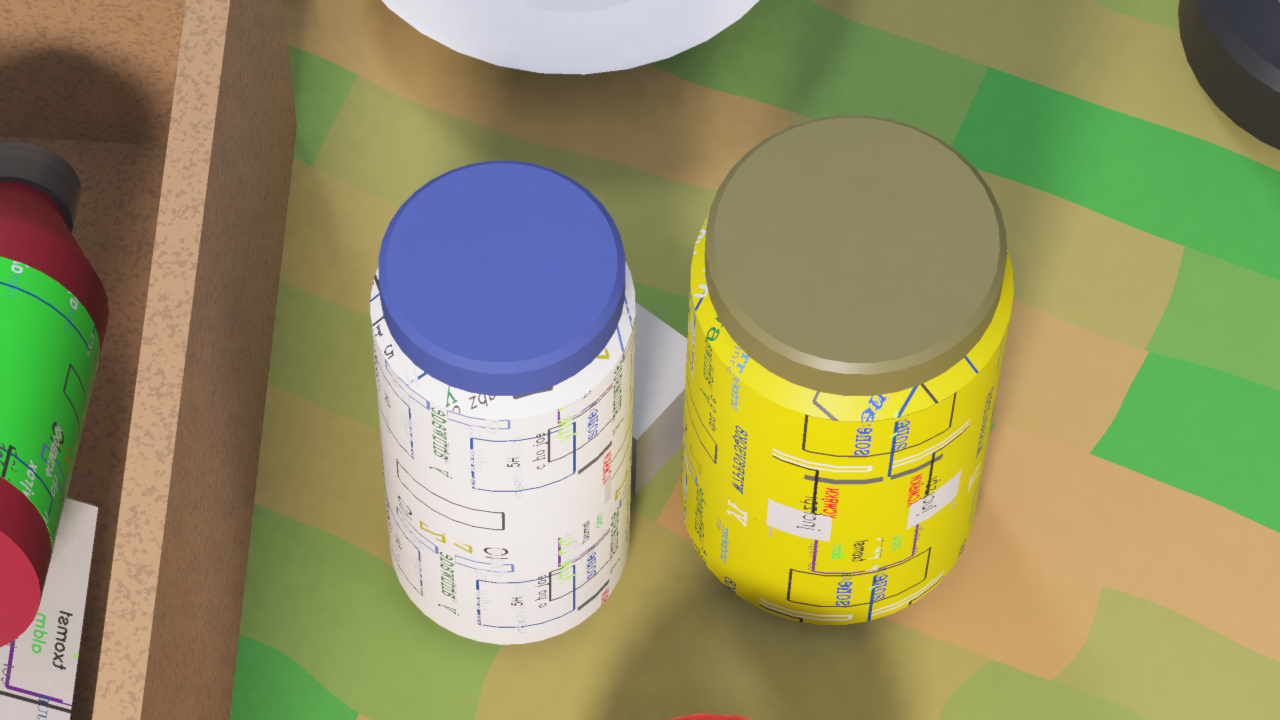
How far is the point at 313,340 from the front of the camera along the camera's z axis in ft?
3.919

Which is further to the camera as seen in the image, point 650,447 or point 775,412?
point 650,447

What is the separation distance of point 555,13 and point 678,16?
0.122 feet

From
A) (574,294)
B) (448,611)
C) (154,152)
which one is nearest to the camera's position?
(574,294)

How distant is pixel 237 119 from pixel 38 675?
0.148m

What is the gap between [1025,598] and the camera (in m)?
1.159

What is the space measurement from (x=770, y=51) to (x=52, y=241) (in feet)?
0.835

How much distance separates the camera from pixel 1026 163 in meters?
1.226

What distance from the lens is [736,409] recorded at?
1.067m

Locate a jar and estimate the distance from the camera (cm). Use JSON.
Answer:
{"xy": [842, 368], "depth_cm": 103.3}

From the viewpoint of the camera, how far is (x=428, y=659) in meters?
1.147

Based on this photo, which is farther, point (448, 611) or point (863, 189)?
point (448, 611)

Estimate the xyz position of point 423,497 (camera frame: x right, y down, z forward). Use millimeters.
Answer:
(-55, 35, 1085)

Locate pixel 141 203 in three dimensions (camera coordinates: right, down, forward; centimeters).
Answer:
(-14.1, -4.4, 121.2)

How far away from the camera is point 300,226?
1212mm

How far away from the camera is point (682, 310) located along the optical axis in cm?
120.1

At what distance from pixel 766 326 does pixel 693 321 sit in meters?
0.037

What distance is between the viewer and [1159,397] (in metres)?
1.189
